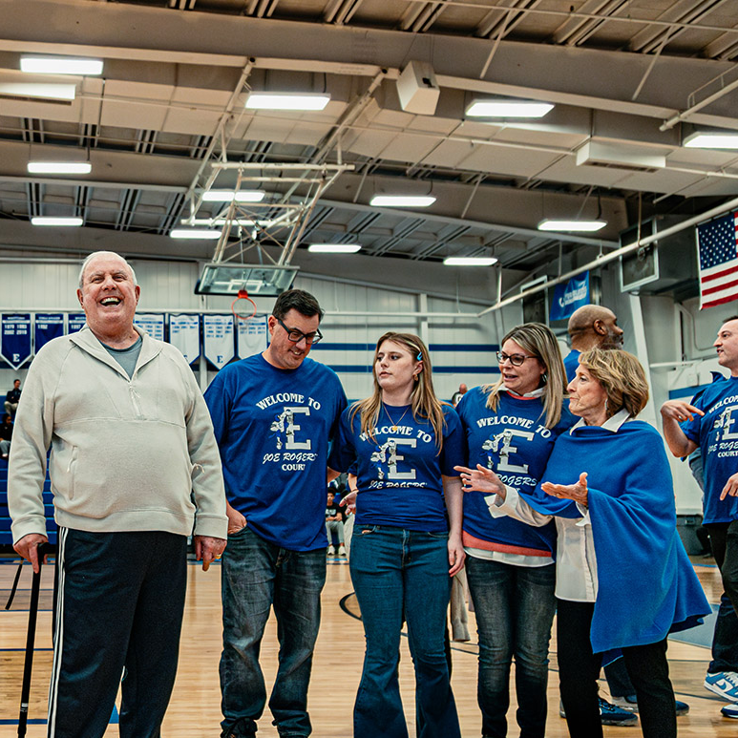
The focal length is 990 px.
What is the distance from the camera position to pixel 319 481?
3.96 metres

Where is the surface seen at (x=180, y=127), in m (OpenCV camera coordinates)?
(-2.64, -3.39, 14.02)

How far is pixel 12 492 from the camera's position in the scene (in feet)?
10.1

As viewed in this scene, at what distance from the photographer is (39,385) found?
10.4 ft

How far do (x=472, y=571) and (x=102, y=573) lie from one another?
1.43m

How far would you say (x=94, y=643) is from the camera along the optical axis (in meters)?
3.05

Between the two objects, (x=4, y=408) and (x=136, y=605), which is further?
(x=4, y=408)

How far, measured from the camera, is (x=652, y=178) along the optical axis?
15562 mm

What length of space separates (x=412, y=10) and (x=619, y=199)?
904 centimetres

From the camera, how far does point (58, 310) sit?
72.8ft

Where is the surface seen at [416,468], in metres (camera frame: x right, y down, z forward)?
(0.19, 0.39, 3.86)

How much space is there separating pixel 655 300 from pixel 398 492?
17.4 m

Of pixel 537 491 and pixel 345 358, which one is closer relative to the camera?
pixel 537 491

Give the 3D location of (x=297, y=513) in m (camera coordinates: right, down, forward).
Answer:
(-0.28, 0.56, 3.85)

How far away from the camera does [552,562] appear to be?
12.1 feet

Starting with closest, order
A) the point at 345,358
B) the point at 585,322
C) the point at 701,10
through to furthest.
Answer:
the point at 585,322 < the point at 701,10 < the point at 345,358

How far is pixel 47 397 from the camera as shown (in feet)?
10.4

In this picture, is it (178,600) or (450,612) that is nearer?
(178,600)

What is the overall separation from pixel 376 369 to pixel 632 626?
138 cm

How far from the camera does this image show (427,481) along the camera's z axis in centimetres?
386

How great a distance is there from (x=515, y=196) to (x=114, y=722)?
16.2 m

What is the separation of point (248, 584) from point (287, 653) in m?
0.33

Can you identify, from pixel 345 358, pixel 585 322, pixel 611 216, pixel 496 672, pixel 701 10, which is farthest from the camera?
pixel 345 358
